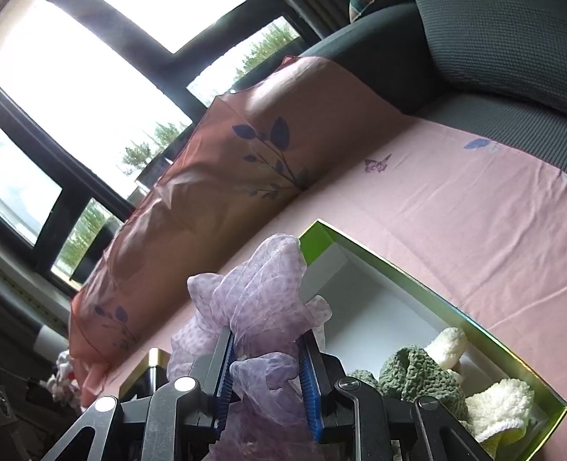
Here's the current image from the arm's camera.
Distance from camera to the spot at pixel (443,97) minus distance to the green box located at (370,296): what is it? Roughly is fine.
Approx. 0.19 meters
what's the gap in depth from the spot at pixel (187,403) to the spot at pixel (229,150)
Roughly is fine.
Approx. 0.44 meters
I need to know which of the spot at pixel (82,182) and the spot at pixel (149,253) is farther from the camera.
The spot at pixel (82,182)
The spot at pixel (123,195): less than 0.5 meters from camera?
Nope
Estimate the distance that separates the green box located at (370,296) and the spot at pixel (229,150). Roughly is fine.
Approx. 0.39 meters
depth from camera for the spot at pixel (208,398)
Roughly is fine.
Approx. 0.07 meters
